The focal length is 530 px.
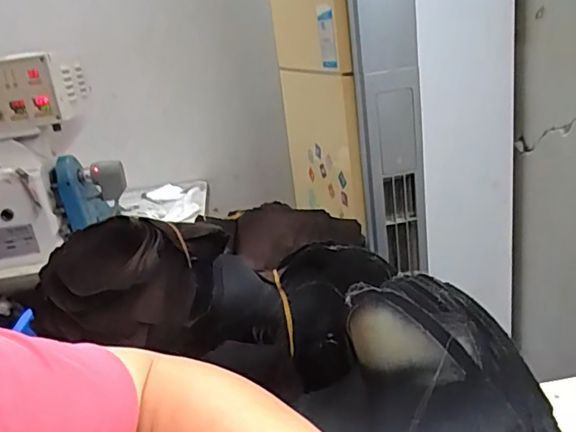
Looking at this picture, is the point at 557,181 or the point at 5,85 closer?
the point at 557,181

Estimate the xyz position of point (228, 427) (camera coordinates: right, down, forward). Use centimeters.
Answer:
(-2.9, 10.3, 25.6)

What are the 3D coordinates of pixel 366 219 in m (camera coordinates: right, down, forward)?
(0.160, 0.008, 1.077)

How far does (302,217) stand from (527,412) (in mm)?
462

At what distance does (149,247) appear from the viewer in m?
0.654

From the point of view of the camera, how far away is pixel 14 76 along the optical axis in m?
1.060

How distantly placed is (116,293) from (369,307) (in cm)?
34.5

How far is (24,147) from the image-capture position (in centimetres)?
114.1

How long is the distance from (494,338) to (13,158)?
105.8cm

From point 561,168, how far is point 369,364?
2.231ft

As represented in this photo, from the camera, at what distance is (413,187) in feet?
3.157

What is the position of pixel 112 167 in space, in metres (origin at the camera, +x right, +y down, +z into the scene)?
(-0.390, -0.108, 1.166)

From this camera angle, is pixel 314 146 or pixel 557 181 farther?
pixel 314 146

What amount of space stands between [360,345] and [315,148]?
74.1cm

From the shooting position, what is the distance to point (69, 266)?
63.8 centimetres

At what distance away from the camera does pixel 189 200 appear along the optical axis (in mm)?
1376

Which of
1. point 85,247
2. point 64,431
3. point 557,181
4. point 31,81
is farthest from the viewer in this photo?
point 31,81

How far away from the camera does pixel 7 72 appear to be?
3.485ft

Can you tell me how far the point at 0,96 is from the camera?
107.1 cm

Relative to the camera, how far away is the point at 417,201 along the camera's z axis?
3.255ft

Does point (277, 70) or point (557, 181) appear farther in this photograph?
point (277, 70)

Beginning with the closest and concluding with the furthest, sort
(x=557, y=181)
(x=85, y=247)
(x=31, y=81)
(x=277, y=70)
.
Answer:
(x=85, y=247), (x=557, y=181), (x=31, y=81), (x=277, y=70)

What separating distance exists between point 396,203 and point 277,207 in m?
0.252
